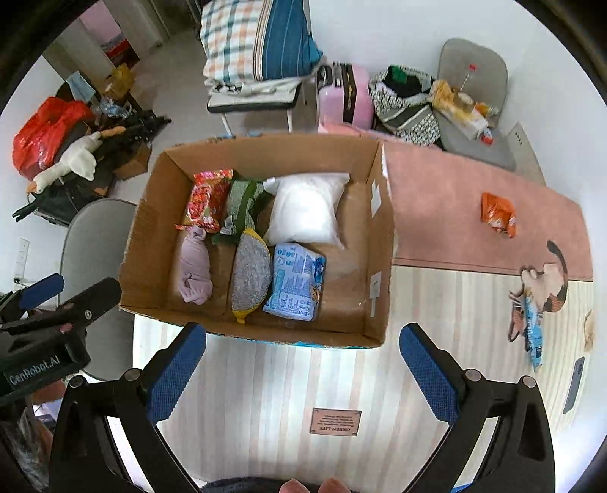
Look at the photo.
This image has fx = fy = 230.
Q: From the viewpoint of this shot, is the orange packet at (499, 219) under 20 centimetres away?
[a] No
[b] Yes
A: [a]
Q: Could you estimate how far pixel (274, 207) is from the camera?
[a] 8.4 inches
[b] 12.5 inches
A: [b]
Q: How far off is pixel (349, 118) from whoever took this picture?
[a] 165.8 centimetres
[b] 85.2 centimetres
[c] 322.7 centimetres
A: [b]
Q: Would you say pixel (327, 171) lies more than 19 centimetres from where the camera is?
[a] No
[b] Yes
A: [b]
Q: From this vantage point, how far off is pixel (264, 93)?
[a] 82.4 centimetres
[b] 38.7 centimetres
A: [a]
